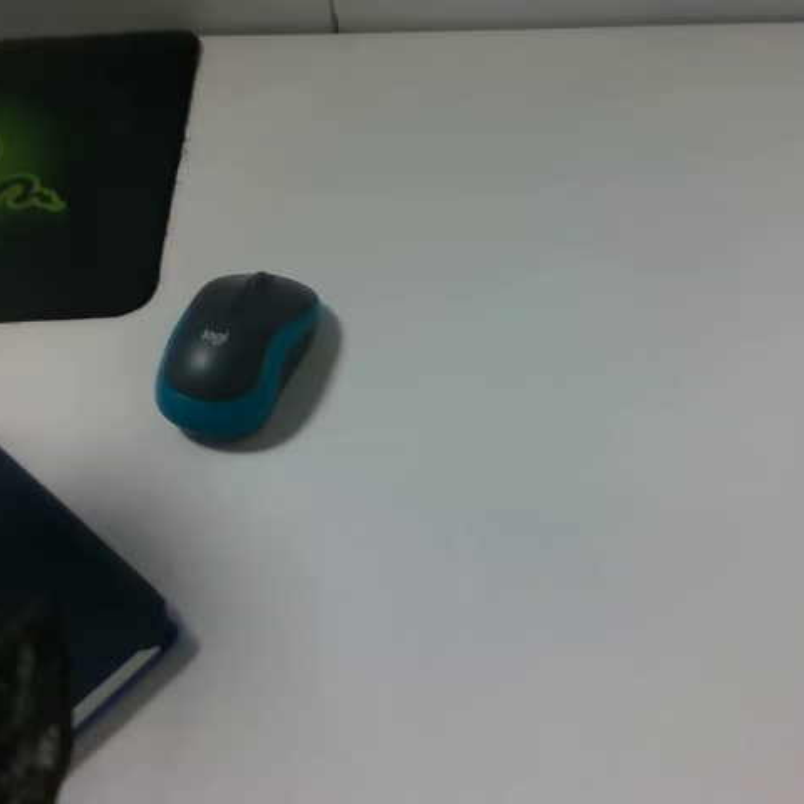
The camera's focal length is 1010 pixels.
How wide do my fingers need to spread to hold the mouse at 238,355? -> 5.4 centimetres
